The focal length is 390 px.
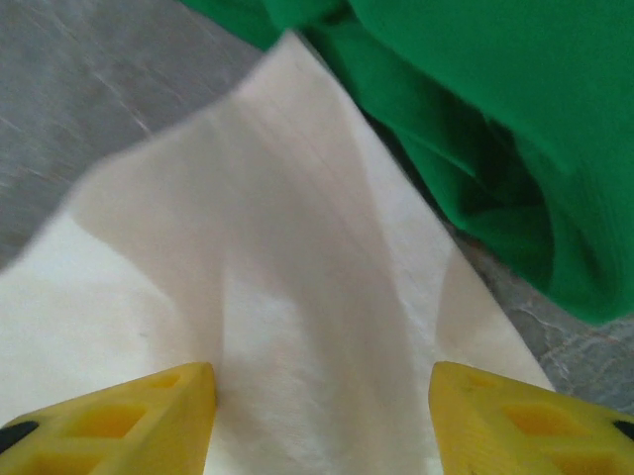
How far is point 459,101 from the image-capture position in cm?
8.0

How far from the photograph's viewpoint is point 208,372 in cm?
9.6

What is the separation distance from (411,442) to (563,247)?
0.07 metres

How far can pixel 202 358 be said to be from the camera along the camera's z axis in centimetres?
11.0

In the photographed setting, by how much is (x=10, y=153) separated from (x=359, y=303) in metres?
0.11

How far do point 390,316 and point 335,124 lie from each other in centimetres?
5.1

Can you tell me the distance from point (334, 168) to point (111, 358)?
86mm

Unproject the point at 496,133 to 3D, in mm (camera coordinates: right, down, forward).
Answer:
(38, -22, 84)

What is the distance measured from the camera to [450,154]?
0.08m

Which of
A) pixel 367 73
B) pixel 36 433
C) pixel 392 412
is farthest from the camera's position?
pixel 392 412

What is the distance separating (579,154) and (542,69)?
1.5 cm

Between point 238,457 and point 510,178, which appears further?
point 238,457

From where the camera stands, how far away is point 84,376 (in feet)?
0.38

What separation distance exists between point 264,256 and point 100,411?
0.163 ft

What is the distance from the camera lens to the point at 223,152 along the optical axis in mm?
102

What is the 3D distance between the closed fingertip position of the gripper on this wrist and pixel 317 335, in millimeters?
14

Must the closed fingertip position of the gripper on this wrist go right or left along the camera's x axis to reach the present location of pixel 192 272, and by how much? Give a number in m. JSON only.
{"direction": "left", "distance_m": 0.036}

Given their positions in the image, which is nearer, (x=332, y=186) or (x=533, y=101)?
(x=533, y=101)

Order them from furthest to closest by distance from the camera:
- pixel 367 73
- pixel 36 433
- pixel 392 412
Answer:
pixel 392 412 > pixel 367 73 > pixel 36 433

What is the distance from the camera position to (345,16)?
0.08 meters

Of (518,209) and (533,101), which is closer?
(533,101)

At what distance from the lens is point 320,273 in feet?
0.34

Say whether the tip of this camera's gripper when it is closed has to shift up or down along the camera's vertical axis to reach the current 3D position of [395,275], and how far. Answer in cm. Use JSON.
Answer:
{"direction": "up", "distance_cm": 2.5}

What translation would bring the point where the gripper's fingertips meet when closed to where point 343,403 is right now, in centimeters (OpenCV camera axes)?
(0.6, 1.1, 1.3)

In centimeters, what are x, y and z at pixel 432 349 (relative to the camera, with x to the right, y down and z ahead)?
(2.9, 3.0, 10.1)

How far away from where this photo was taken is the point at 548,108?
61 millimetres

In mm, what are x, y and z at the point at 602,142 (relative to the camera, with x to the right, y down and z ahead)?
(44, -14, 60)
